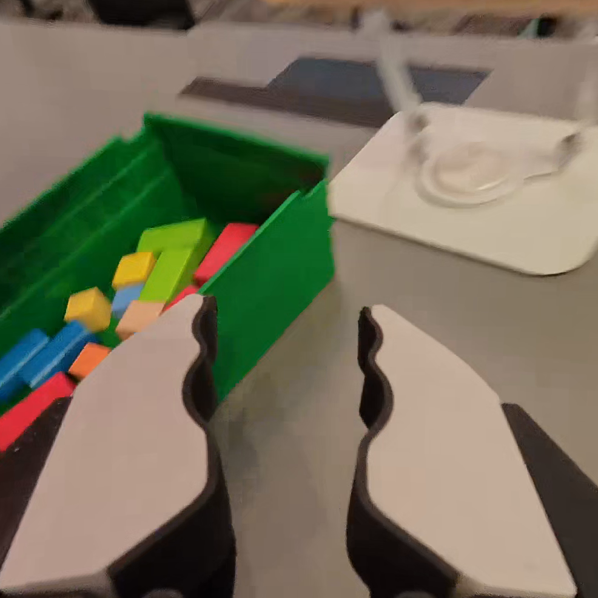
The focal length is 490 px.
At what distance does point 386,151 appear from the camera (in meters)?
0.48

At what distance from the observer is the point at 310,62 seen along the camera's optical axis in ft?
2.14

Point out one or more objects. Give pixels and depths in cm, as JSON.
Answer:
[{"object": "grey table", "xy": [588, 393], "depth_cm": 28.4}, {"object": "green bin", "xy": [273, 279], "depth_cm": 32.7}]

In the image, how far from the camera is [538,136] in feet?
1.43

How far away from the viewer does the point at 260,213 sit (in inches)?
16.55

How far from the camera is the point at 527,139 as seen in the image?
0.43m

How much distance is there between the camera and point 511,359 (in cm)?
31.0

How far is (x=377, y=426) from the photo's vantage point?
0.09 meters

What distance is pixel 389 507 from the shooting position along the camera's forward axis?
6.9 cm

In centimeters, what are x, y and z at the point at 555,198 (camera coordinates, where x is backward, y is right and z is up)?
(-38.6, 19.5, 7.3)
